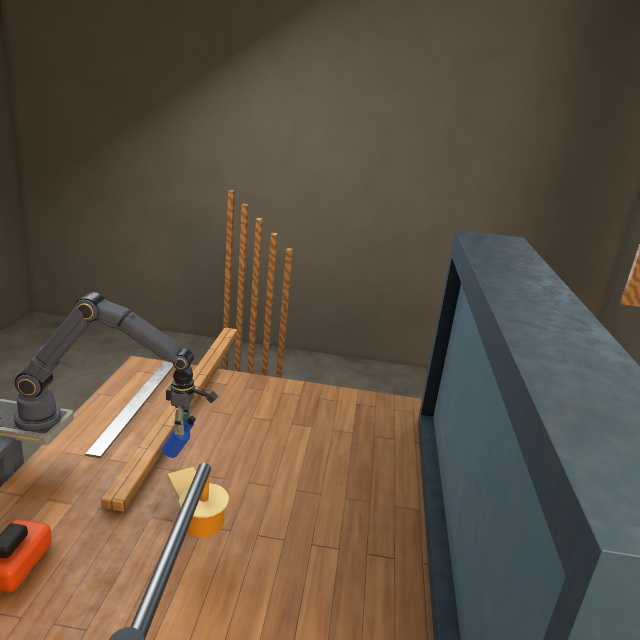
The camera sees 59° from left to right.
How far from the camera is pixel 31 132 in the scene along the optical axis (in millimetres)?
4274

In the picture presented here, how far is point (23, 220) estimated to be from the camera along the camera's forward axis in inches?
179.17

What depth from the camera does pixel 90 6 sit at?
3895 mm

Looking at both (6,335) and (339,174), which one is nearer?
(339,174)

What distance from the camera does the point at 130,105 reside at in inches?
161.85

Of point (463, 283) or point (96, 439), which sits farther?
point (96, 439)

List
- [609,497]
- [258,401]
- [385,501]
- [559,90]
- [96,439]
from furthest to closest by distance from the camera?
[559,90] > [258,401] > [96,439] > [385,501] > [609,497]

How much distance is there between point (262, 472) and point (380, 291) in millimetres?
2702

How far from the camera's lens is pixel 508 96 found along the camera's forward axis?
3.789 metres

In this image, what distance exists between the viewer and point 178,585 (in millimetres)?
1448

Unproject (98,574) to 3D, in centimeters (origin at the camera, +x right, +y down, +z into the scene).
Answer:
(-57.3, 65.8, 145.5)

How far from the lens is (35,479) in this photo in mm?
1756

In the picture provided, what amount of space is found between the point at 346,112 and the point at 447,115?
699mm

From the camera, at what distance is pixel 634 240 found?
3.879 meters

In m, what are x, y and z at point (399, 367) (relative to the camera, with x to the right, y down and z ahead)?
(0.646, 0.386, 4.566)

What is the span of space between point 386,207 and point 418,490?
2674mm

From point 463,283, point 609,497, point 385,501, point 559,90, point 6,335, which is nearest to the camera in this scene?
point 609,497

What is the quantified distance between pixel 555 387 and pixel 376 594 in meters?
0.862

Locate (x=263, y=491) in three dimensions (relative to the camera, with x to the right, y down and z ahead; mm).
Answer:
(-182, 552, 1811)

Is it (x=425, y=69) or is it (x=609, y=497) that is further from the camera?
(x=425, y=69)

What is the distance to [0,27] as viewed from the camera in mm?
3988

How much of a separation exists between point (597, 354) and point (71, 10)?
4261mm

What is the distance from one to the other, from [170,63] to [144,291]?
1764 mm
